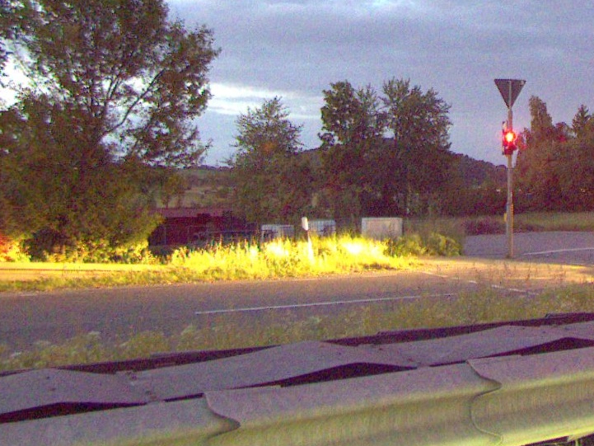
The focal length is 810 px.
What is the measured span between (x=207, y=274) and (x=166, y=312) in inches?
164

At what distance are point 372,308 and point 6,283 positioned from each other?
6618 millimetres

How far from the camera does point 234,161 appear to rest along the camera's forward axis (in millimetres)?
71755

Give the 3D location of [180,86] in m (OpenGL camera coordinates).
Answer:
(-2.53, 2.90, -18.33)

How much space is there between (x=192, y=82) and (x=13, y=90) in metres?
3.54

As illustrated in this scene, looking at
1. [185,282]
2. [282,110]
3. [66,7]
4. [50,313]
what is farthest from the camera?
[282,110]

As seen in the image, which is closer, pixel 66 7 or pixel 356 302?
pixel 356 302

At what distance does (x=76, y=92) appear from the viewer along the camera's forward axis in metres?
16.1

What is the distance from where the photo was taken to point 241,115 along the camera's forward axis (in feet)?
248

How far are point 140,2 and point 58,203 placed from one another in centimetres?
436

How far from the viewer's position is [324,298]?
1201 centimetres

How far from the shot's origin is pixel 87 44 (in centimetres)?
1761

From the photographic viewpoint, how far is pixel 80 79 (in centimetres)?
1716

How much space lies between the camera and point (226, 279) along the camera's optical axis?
14.8m

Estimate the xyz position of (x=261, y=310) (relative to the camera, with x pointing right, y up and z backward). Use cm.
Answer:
(-41, -106, -1057)

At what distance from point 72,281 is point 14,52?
18.6 feet

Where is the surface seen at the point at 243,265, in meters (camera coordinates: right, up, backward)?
(-0.98, -0.76, -15.79)

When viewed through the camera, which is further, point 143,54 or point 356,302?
point 143,54

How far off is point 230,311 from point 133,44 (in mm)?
8486

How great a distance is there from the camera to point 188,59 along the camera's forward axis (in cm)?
1713

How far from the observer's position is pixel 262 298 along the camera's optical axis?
12137 millimetres

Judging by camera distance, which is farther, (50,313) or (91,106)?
(91,106)

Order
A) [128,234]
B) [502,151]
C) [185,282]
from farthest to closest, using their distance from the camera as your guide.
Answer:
[502,151] > [128,234] > [185,282]
